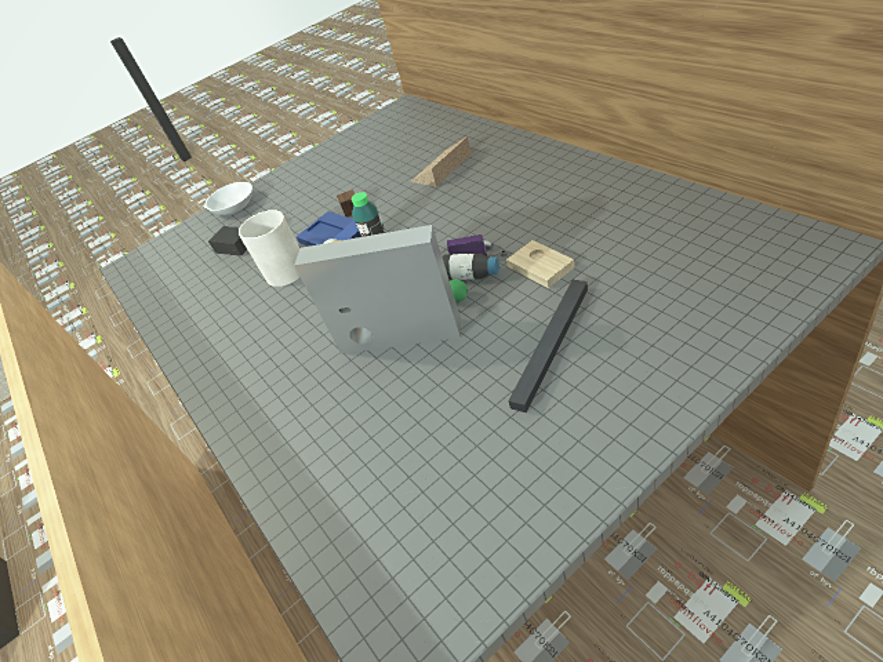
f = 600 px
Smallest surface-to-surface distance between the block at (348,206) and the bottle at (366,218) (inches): 4.2
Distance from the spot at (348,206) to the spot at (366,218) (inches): 6.5
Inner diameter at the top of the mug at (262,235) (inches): 3.4
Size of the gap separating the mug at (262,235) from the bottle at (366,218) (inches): 4.9
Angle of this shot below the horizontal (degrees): 43
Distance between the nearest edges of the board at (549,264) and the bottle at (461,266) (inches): 0.6
